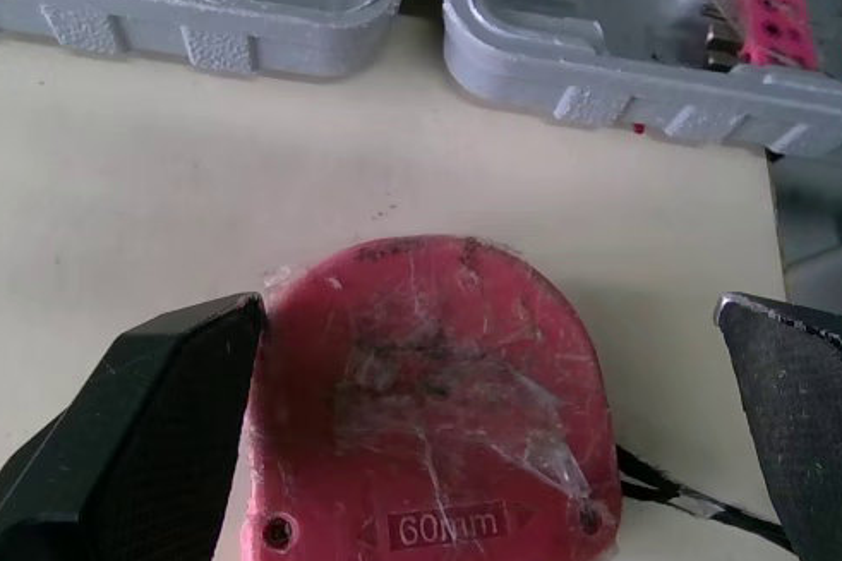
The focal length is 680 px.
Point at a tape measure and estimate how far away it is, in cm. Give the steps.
Pixel: (429, 417)
Edge pixels: (249, 445), (604, 388)
Size in pixels = √((604 − 249)² + (445 − 388)²) = 360 px
Real size ≈ 5.4 cm
Distance from the camera = focal length × real size ÷ size in pixels = 680 × 5.4 ÷ 360 = 10.2 cm
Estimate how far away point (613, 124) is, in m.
0.148
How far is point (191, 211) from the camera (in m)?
0.123
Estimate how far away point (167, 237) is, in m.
0.120
